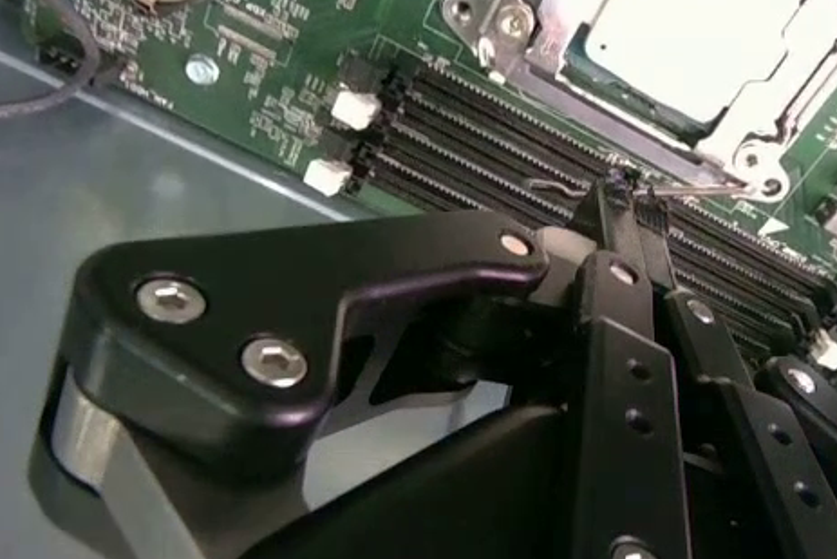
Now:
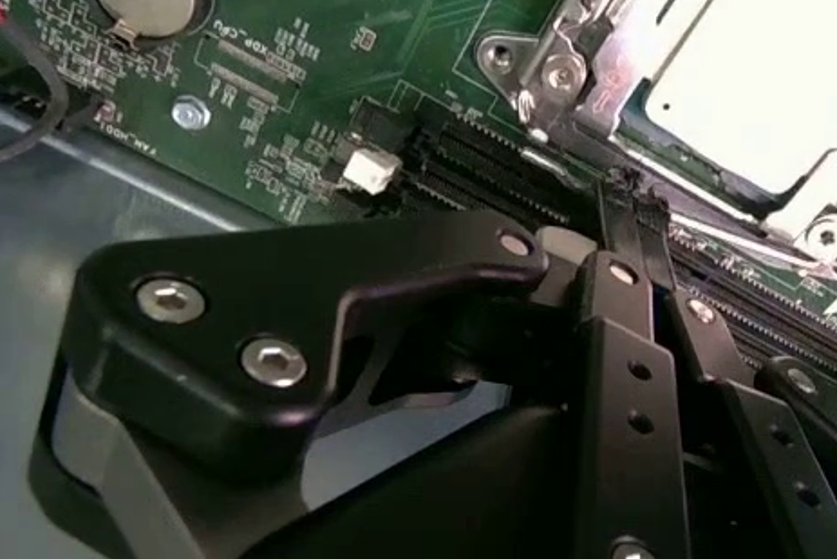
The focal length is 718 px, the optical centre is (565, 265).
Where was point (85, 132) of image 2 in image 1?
[113, 90]
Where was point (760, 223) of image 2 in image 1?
[692, 150]
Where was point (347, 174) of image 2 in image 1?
[335, 113]
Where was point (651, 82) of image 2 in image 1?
[589, 26]
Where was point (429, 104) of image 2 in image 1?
[404, 55]
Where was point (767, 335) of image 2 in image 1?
[710, 256]
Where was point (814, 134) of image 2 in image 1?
[731, 64]
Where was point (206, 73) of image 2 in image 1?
[214, 34]
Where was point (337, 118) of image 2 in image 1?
[326, 70]
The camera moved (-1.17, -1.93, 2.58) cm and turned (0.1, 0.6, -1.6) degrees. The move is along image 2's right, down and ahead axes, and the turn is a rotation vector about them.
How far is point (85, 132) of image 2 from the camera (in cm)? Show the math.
Same point in image 1: (113, 90)
Lens distortion: small
With the camera's turn undone = (113, 90) rotated by (-0.1, -0.6, 1.6) degrees = (108, 77)
Disparity in y = 77 - 132 = -55 px
Pixels from centre = 77 - 265 = -188 px
Depth = (focal length × move down - pixels from centre × move ahead) / disparity = (718 × (-1.93) - (-188) × 2.58) / (-55) = (-1385.74 - (-485.04)) / (-55) = -900.7 / (-55) = 16.4 cm
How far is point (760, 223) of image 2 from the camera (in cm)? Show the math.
Same point in image 1: (692, 150)
Lens distortion: small
With the camera's turn undone = (692, 150) rotated by (-0.1, -0.6, 1.6) degrees = (687, 155)
Disparity in x = 687 - 760 = -73 px
Pixels from centre = 687 - 565 = 122 px
Depth = (focal length × move right - pixels from centre × move ahead) / disparity = (718 × (-1.17) - 122 × 2.58) / (-73) = (-840.06 - 314.76) / (-73) = -1154.82 / (-73) = 15.8 cm
